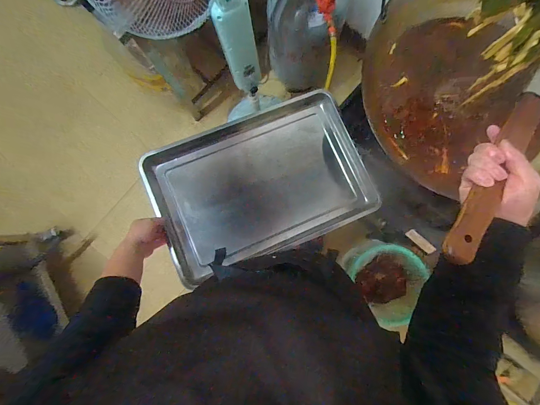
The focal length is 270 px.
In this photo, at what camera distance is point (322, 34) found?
35.92 inches

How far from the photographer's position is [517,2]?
0.41 metres

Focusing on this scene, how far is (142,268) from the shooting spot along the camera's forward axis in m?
0.57

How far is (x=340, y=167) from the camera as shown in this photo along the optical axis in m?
0.78

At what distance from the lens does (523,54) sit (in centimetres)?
43.6

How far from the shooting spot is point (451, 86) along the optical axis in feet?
2.15

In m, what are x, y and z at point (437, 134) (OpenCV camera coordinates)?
(0.409, -0.167, 0.665)

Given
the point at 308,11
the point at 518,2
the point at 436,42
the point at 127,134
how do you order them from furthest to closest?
the point at 127,134
the point at 308,11
the point at 436,42
the point at 518,2

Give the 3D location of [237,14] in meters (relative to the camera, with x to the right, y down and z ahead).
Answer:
(-0.069, -0.404, 0.584)

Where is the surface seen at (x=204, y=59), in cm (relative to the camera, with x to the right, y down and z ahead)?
(-27.8, -60.8, 115.4)

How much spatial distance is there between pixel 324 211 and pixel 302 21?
0.65m

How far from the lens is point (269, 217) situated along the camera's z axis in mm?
754

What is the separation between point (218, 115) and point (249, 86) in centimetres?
54.0

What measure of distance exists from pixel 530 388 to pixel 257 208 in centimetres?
116.2

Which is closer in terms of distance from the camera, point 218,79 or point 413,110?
point 413,110

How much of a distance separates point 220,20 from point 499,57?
1.744ft

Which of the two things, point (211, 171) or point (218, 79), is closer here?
point (211, 171)

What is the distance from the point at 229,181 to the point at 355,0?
2.648 ft

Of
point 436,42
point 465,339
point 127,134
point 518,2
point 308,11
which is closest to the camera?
point 518,2

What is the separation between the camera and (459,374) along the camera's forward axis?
1070 millimetres

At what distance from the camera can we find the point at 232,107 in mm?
1359

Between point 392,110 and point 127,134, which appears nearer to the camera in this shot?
point 392,110

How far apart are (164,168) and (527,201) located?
713mm
